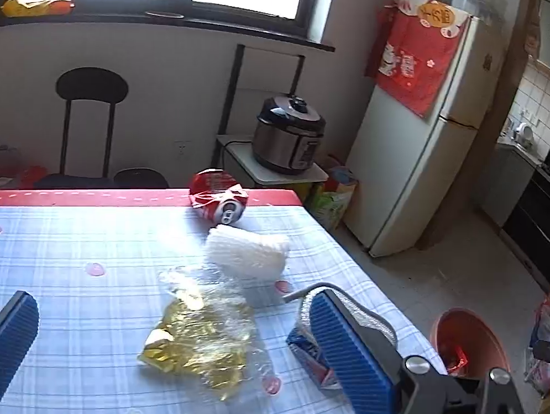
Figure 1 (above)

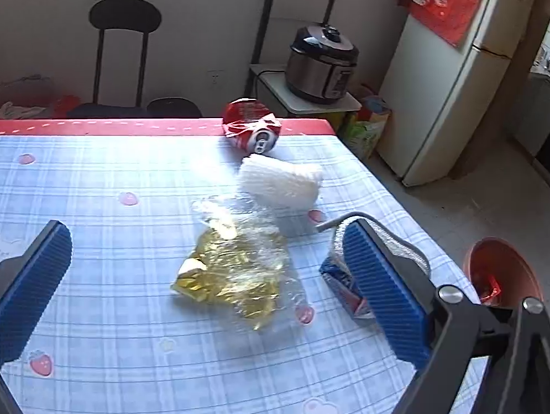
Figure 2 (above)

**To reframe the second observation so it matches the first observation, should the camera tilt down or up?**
Up

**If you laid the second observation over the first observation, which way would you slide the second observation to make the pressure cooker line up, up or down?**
Down

